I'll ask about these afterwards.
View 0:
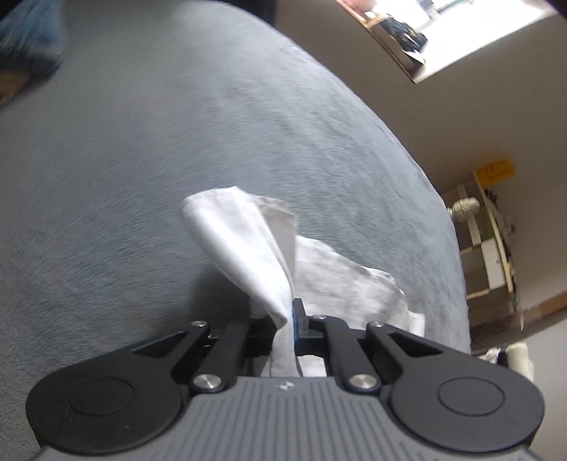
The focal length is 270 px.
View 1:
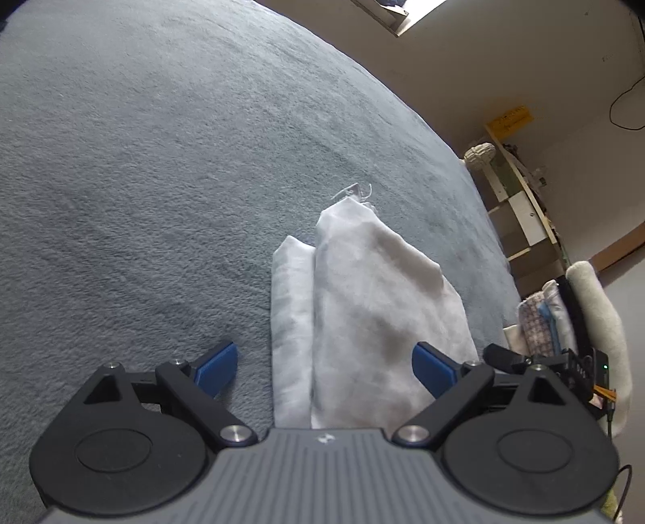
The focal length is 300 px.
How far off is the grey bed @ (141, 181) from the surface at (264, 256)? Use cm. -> 9.5 centimetres
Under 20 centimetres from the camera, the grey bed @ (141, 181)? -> yes
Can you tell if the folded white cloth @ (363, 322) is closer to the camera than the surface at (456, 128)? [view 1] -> yes
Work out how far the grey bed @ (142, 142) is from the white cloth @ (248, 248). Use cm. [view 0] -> 14.8 centimetres
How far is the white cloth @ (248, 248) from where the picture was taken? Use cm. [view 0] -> 15.4 centimetres
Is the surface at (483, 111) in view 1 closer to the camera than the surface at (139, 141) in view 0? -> no
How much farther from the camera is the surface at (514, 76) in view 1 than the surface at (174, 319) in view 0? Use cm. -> 96.3 centimetres
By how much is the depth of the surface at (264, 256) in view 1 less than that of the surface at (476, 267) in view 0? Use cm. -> 111.8 centimetres
